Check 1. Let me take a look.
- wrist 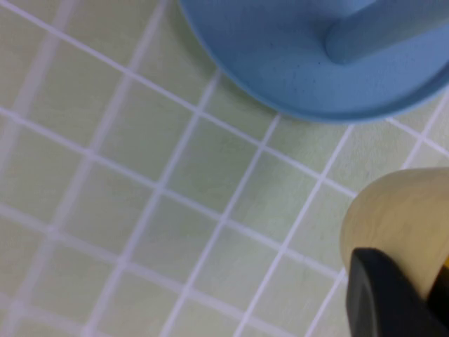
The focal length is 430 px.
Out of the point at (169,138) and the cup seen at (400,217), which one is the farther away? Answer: The point at (169,138).
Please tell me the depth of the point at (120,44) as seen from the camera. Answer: 263 millimetres.
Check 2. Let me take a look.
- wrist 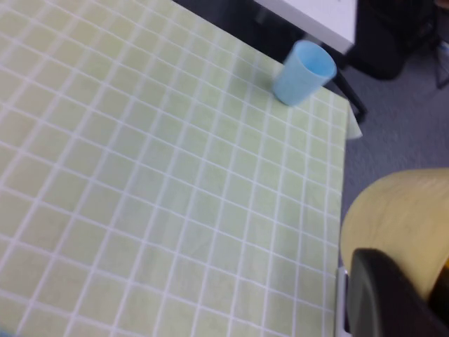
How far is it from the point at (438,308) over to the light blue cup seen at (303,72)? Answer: 661 millimetres.
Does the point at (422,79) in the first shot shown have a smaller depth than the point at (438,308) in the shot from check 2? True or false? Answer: False.
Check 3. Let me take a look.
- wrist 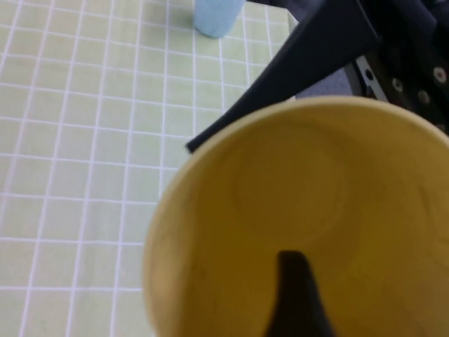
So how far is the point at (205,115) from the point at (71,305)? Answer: 306 millimetres.
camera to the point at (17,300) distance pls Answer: 423 millimetres.
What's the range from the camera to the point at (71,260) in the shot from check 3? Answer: 456 millimetres.
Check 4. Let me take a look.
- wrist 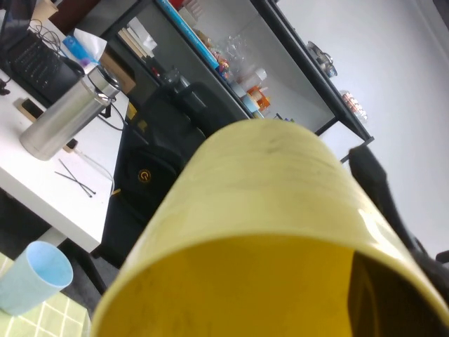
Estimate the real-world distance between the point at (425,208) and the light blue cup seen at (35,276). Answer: 2617 millimetres.
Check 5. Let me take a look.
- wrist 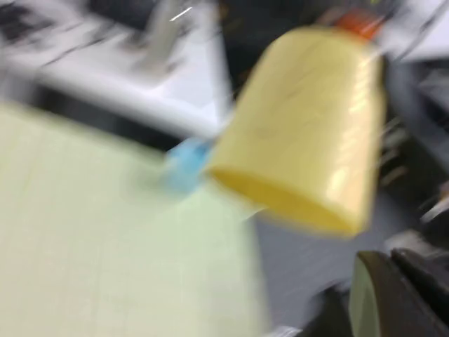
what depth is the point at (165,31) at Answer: 1100 millimetres.
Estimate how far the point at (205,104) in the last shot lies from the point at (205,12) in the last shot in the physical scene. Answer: 990 millimetres.
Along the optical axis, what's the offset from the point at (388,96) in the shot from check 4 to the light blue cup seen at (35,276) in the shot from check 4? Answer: -1801 millimetres.
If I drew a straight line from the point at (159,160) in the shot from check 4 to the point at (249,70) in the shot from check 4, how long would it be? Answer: 651 millimetres.
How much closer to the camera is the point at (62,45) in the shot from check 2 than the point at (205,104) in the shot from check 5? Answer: 592 millimetres.
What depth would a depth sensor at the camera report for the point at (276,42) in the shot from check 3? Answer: 737 millimetres.
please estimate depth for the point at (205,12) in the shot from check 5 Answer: 2039 millimetres.
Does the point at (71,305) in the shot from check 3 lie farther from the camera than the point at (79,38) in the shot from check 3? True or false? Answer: False.
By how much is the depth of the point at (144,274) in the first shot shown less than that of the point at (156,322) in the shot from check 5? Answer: 311 millimetres.
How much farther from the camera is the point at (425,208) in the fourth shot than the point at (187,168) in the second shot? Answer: 2129 millimetres.
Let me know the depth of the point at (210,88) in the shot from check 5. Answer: 1335 millimetres.
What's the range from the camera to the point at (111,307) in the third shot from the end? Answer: 440 millimetres.
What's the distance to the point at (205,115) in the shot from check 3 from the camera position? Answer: 610 millimetres.
